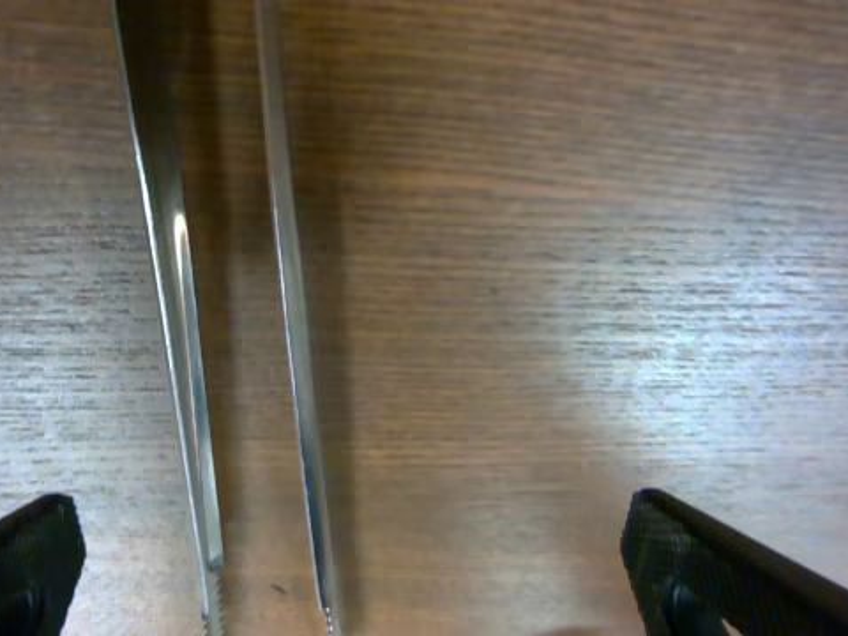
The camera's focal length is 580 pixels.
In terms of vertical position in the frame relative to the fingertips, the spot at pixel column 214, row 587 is further down.
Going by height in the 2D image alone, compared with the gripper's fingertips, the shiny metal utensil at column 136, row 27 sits higher.
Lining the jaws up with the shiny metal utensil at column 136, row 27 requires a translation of 3.8 cm to the left and 7.4 cm up.
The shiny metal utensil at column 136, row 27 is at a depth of 9.9 cm.
